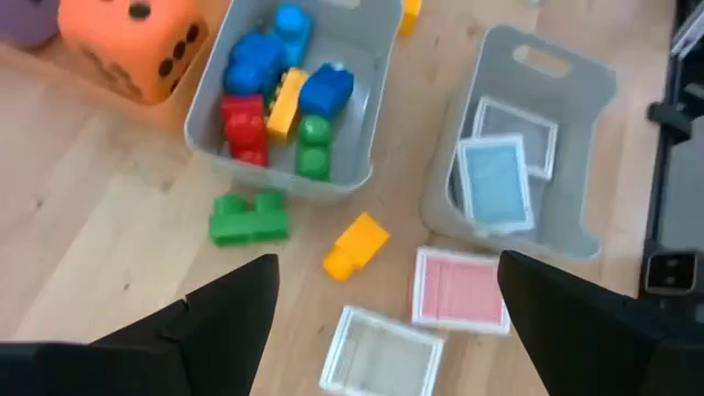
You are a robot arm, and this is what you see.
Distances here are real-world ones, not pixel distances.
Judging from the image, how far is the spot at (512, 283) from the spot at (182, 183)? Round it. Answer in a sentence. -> The 3D distance between the spot at (512, 283) and the spot at (182, 183) comes to 30 cm.
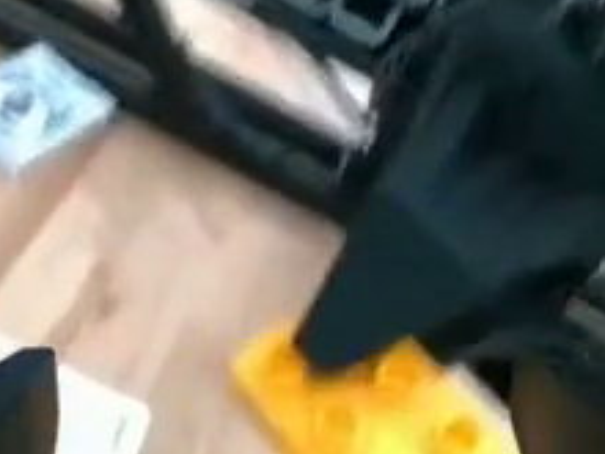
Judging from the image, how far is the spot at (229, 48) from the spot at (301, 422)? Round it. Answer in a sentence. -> The 3D distance between the spot at (229, 48) and the spot at (301, 422) comes to 53 cm.
